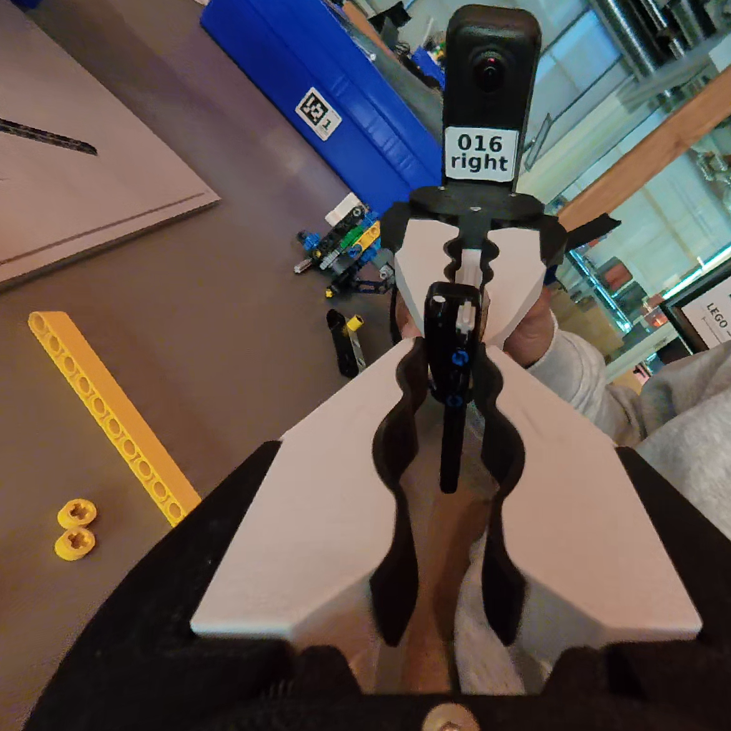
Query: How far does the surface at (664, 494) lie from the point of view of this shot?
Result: 75 millimetres.
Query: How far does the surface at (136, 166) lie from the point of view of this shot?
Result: 282 millimetres.
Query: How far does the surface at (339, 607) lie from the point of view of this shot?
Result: 66 millimetres.
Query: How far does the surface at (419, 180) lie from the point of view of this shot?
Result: 543 millimetres.
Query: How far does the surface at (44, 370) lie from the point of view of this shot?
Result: 173 millimetres.
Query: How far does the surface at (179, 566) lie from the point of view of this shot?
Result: 76 millimetres.
